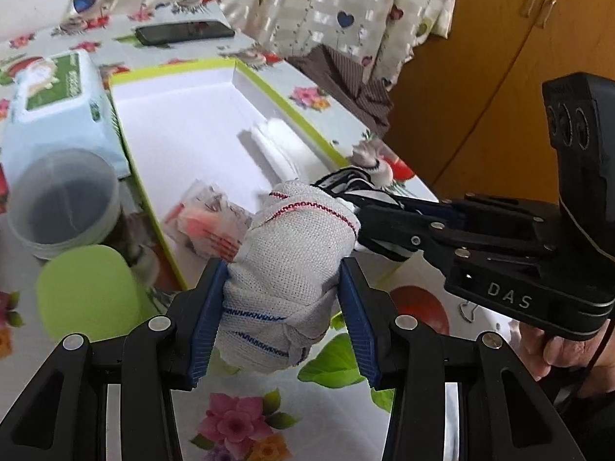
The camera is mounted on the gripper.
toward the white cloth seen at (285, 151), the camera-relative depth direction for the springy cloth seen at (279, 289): farther
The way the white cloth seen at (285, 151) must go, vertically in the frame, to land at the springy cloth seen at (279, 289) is down.
